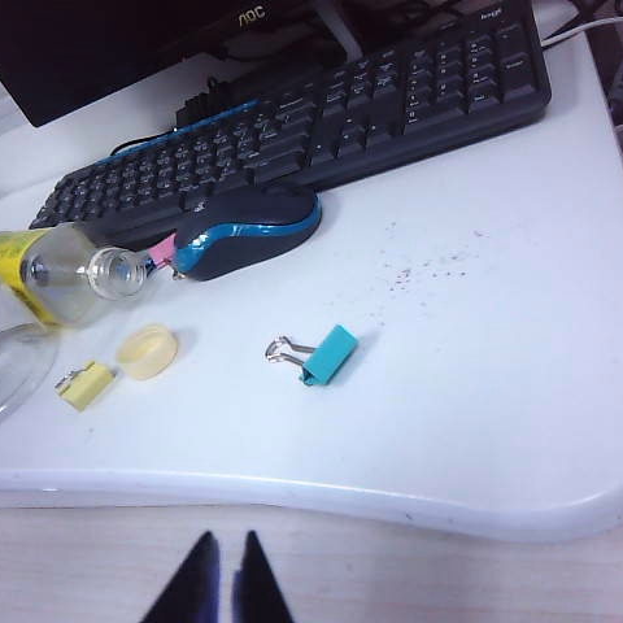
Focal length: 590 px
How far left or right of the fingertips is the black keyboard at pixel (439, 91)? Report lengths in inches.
3.7 inches to the right
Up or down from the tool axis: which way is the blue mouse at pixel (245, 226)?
Down
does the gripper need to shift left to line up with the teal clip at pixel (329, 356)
Nope
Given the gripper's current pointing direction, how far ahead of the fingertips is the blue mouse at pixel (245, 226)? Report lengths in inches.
Roughly 9.9 inches
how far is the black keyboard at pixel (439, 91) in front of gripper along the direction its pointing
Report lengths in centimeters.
Roughly 31.9 centimeters
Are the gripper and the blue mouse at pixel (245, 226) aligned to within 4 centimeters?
Nope
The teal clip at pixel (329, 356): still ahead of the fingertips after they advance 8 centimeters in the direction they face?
Yep
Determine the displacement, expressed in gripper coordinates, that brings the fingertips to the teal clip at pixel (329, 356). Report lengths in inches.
0.9 inches to the right / 2.5 inches down / 5.4 inches forward
